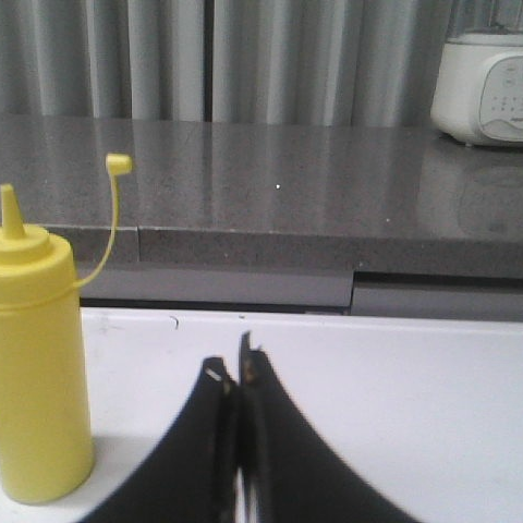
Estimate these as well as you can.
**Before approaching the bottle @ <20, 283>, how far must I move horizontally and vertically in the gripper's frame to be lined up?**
115 millimetres to the left; 48 millimetres down

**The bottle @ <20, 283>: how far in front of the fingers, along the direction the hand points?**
166 millimetres

